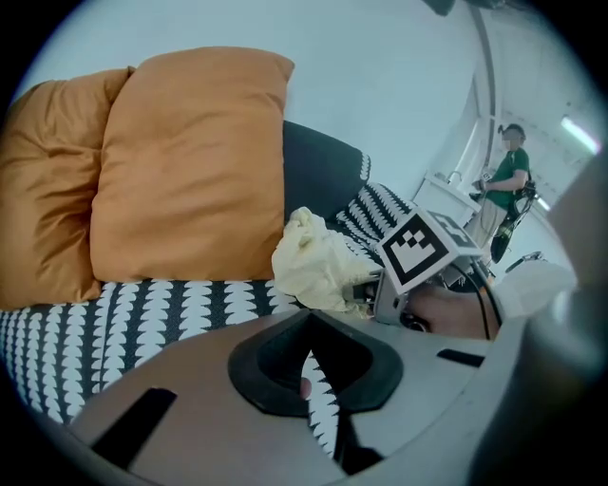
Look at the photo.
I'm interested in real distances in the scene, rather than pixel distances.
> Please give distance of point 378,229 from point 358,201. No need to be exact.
14 centimeters.
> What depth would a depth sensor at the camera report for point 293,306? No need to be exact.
22 centimeters.
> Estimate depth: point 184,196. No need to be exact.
14 centimeters.
